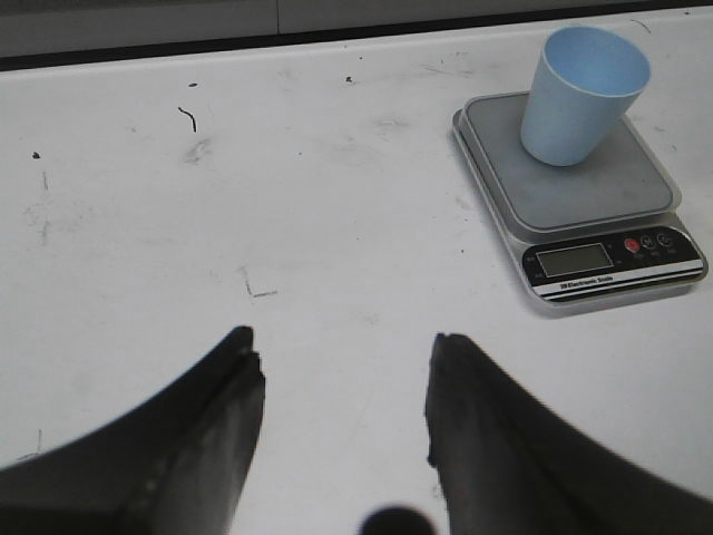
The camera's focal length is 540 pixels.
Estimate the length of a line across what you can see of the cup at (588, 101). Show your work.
Real span ≈ 6.4 cm
Opposite edges: (535, 75), (619, 117)
Span in the image = √((619 − 535)² + (117 − 75)²) = 94 px
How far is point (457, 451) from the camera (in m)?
0.104
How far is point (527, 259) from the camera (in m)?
0.401
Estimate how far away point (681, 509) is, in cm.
6.3
